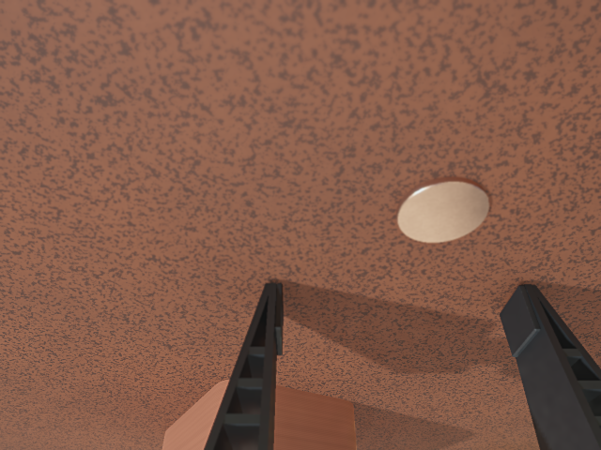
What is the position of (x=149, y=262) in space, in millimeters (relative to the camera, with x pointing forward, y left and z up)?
(124, 41, -10)

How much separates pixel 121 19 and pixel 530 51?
0.225 feet

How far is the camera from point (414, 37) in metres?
0.076

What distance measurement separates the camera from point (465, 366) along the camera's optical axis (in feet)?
0.577

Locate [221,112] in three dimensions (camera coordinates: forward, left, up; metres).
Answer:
(0.087, 0.015, 0.022)

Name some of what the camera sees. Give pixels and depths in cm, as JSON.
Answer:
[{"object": "coin", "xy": [442, 209], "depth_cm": 10.5}]

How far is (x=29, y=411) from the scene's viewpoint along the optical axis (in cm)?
21.4

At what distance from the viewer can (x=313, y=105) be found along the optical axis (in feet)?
0.282

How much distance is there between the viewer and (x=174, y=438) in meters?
0.218

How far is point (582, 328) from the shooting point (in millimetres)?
153

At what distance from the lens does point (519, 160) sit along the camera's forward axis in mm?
96

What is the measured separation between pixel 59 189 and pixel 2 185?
0.041 feet

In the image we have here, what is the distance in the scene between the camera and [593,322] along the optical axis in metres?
0.149
